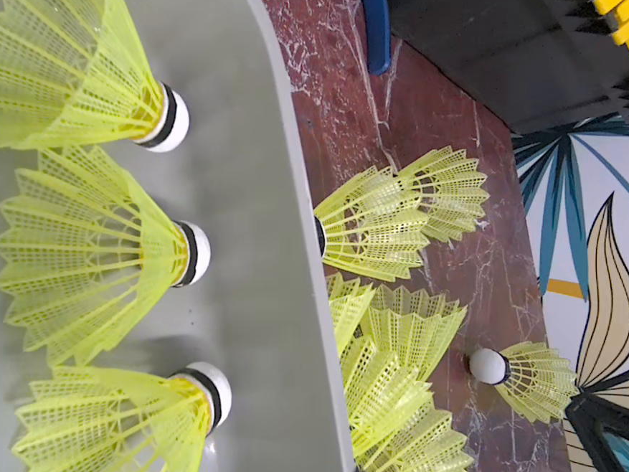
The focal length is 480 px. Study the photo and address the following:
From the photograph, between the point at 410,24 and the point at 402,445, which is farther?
the point at 410,24

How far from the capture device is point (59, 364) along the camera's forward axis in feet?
0.44

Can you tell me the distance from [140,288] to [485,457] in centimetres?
39.6

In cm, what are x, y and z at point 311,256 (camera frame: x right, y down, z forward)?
(-0.3, 0.7, 18.9)

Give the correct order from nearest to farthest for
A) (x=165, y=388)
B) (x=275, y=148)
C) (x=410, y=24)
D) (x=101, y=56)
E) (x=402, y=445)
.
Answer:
(x=101, y=56)
(x=165, y=388)
(x=275, y=148)
(x=402, y=445)
(x=410, y=24)

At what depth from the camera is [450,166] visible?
361 mm

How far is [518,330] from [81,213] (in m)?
0.50

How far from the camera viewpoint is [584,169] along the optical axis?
0.67 metres

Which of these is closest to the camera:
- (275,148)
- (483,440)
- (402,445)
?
(275,148)

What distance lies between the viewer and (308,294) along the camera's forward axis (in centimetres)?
18.8

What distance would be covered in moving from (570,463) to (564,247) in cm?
24.7

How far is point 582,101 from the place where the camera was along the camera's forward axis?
0.56 meters

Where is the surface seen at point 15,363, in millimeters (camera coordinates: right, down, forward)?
(-101, 41, 146)

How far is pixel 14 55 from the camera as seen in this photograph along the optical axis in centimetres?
14.4

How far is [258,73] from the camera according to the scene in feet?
0.62

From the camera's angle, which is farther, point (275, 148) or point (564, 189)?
point (564, 189)

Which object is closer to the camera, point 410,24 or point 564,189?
point 410,24

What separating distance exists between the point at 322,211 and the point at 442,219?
0.388ft

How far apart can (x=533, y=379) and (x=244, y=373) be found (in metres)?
0.32

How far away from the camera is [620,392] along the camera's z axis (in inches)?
25.76

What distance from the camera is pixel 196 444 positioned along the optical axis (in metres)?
0.16

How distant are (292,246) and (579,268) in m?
0.58

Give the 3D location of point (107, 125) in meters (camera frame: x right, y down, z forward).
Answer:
(-0.070, -0.035, 0.152)
